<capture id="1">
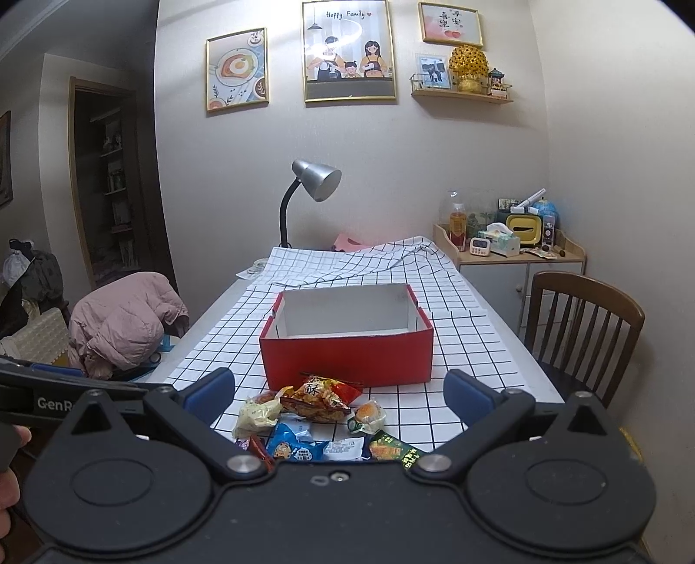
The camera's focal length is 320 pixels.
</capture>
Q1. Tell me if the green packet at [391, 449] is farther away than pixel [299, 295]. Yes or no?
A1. No

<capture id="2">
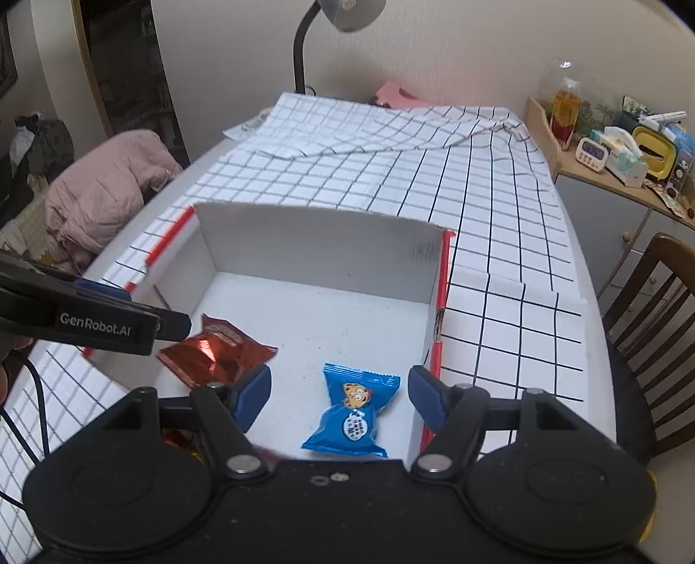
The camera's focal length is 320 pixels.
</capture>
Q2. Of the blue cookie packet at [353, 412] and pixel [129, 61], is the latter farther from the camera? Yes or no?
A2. Yes

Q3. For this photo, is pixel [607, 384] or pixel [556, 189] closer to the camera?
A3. Pixel [607, 384] is closer to the camera.

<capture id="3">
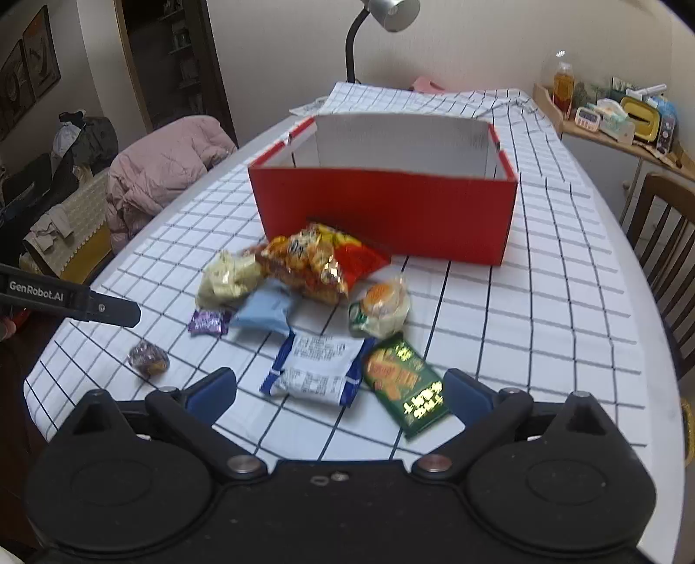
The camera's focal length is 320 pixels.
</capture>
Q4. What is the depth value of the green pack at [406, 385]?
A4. I'd say 23.6 cm.

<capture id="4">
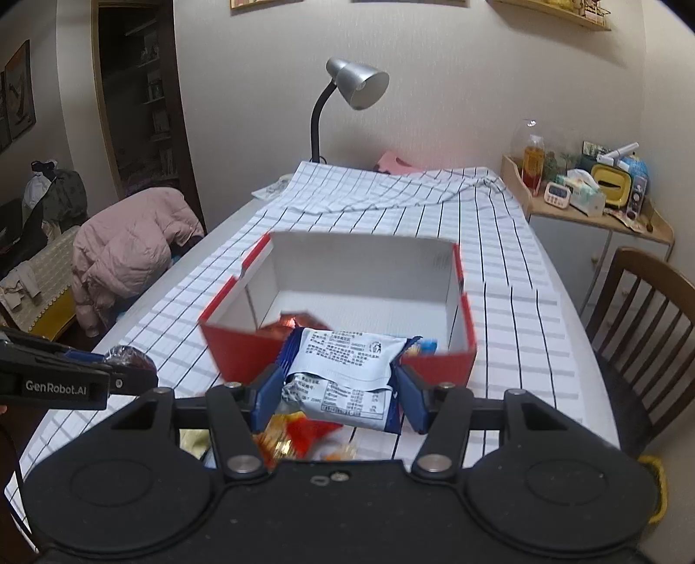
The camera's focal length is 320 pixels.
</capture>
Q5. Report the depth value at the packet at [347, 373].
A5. Its depth is about 14.9 cm.

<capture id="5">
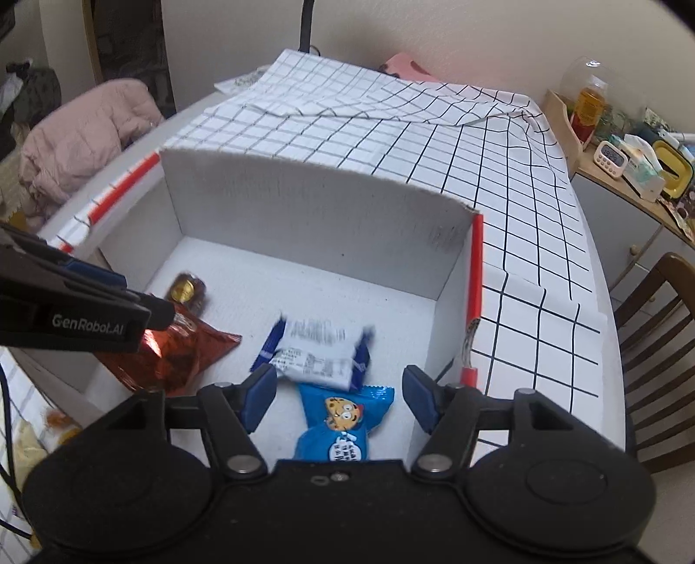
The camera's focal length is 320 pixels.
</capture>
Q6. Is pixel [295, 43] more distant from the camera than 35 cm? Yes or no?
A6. Yes

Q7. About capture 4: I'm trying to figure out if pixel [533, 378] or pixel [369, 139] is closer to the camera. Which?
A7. Pixel [533, 378] is nearer the lens.

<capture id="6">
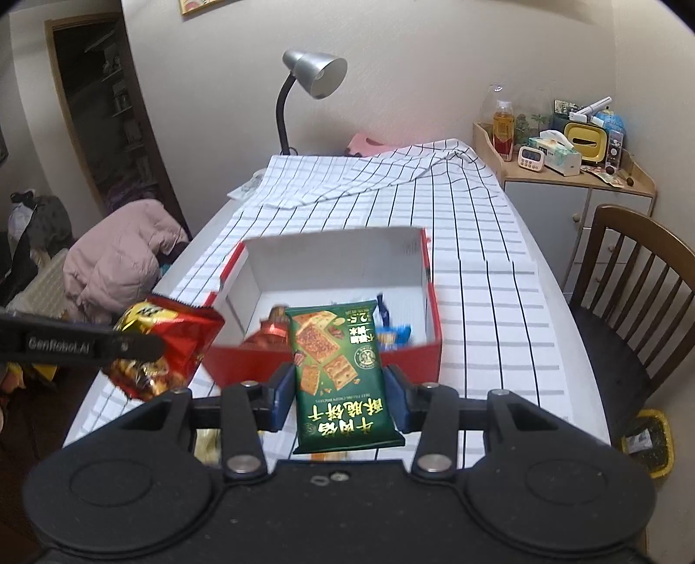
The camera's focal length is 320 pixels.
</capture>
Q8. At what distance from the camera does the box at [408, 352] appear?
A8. Looks like 29.5 cm.

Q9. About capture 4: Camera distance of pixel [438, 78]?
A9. 86.8 cm.

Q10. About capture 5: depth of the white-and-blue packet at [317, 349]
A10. Approximately 23.6 cm.

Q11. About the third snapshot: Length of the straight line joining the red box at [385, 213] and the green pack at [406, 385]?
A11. 17.4 cm

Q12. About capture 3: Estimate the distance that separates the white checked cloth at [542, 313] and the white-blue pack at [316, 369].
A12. 22.7 cm

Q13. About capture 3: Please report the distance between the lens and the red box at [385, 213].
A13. I'd estimate 32.0 cm.

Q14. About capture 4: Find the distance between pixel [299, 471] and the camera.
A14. Roughly 5.6 cm.

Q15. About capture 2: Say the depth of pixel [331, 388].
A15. Maybe 27.9 cm.

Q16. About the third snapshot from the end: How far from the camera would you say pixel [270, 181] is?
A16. Looks like 123.6 cm.

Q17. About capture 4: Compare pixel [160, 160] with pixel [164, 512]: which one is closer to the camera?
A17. pixel [164, 512]

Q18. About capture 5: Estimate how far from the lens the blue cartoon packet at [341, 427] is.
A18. The depth is 18.9 cm.

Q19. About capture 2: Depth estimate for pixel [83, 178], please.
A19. It's about 78.5 cm away.

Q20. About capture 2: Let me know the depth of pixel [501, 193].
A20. The depth is 50.9 cm.

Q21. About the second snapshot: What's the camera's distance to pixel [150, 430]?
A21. About 6.3 cm.

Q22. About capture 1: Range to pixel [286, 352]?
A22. Approximately 51.0 cm.

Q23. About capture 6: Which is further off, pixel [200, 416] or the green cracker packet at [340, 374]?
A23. The green cracker packet at [340, 374], by depth.

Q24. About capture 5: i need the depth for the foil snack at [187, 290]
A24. Approximately 25.1 cm.

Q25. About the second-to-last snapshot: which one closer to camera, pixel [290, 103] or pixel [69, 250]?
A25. Pretty sure it's pixel [69, 250].

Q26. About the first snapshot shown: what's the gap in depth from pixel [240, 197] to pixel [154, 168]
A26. Something like 104.2 cm.

